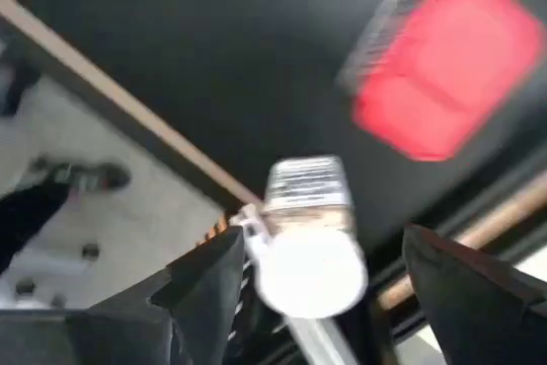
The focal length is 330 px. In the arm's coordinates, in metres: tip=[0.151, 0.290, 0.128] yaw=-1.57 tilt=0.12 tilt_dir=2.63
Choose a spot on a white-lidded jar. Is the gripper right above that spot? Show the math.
White-lidded jar: pixel (307, 254)
Where the gripper would land: (322, 125)
Offset right in the picture ~ -0.006 m
Offset up in the picture ~ -0.028 m
Picture right, in the arm's axes = (cos(yaw), sin(yaw)) = (cos(-1.57), sin(-1.57)) = (0.001, -1.000)
Picture up, in the arm's axes = (-sin(yaw), cos(yaw)) = (1.000, 0.001)
Move = offset right * picture right + offset up * picture up = -0.006 * (0.001, -1.000) + (-0.028) * (1.000, 0.001) = (-0.028, 0.006) m
Goal = tip + move = (0.151, 0.290) + (-0.028, 0.006) = (0.123, 0.296) m
Length of the move = sqrt((-0.028)**2 + 0.006**2) = 0.029 m
Lined up (within 0.02 m)? 0.029 >= 0.02, so no
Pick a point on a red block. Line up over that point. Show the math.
Red block: pixel (444, 75)
Where the gripper would land: (322, 125)
Offset right in the picture ~ 0.046 m
Offset up in the picture ~ 0.046 m
Picture right, in the arm's axes = (cos(yaw), sin(yaw)) = (cos(-1.57), sin(-1.57)) = (0.001, -1.000)
Picture up, in the arm's axes = (-sin(yaw), cos(yaw)) = (1.000, 0.001)
Move = offset right * picture right + offset up * picture up = 0.046 * (0.001, -1.000) + 0.046 * (1.000, 0.001) = (0.046, -0.046) m
Goal = tip + move = (0.151, 0.290) + (0.046, -0.046) = (0.197, 0.244) m
Length of the move = sqrt(0.046**2 + (-0.046)**2) = 0.065 m
Lined up before the move (within 0.02 m)? 0.065 >= 0.02, so no
